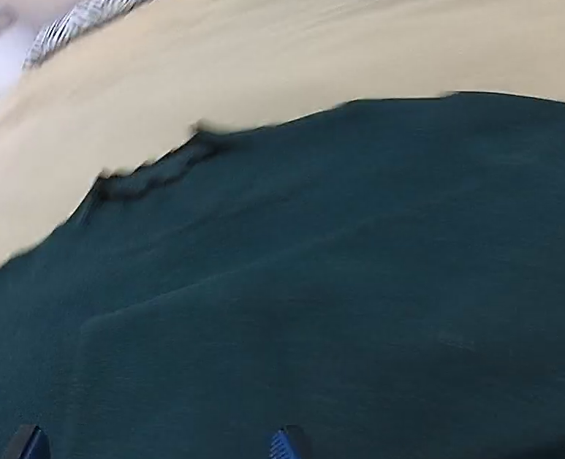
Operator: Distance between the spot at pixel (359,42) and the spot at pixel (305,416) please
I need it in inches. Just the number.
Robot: 13.1
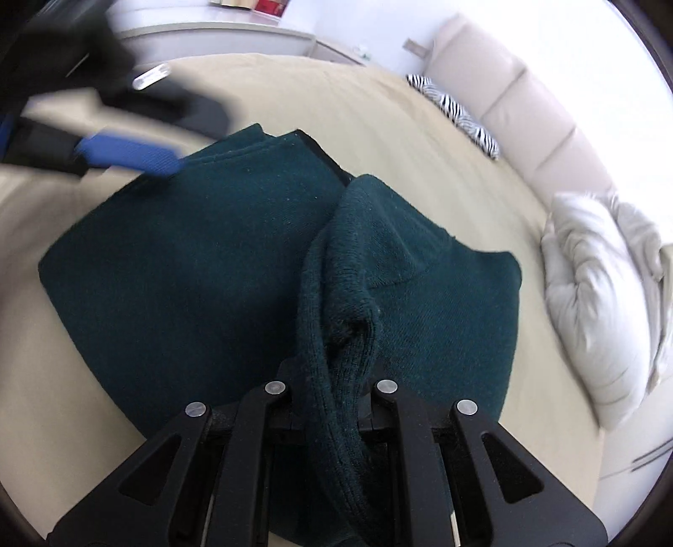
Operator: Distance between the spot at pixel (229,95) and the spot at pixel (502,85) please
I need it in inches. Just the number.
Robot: 58.9
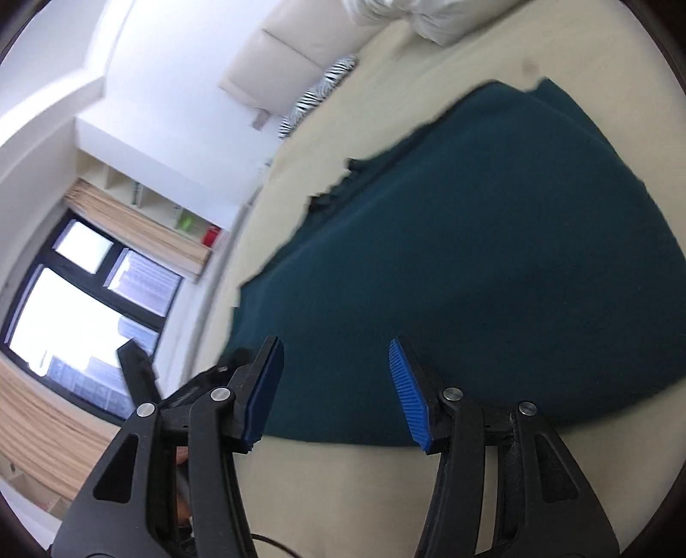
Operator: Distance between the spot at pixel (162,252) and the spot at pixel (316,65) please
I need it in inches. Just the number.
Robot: 83.0
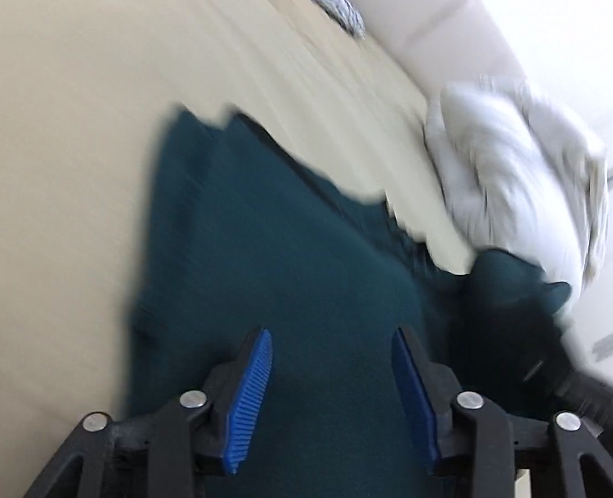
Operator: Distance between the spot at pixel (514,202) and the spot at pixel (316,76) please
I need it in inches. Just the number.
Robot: 17.4
